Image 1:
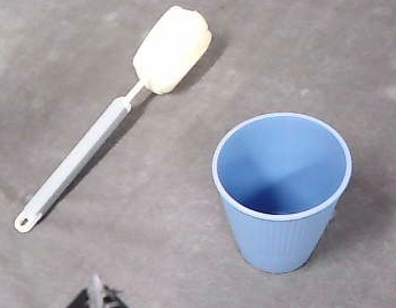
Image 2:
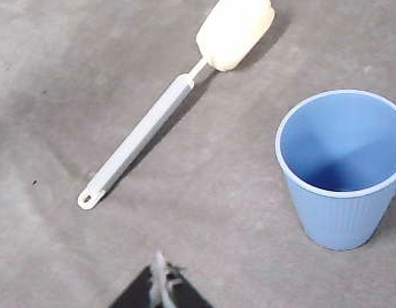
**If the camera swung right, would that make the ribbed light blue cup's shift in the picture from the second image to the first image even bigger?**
yes

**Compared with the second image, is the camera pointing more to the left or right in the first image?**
right

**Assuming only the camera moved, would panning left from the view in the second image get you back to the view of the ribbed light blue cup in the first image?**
no

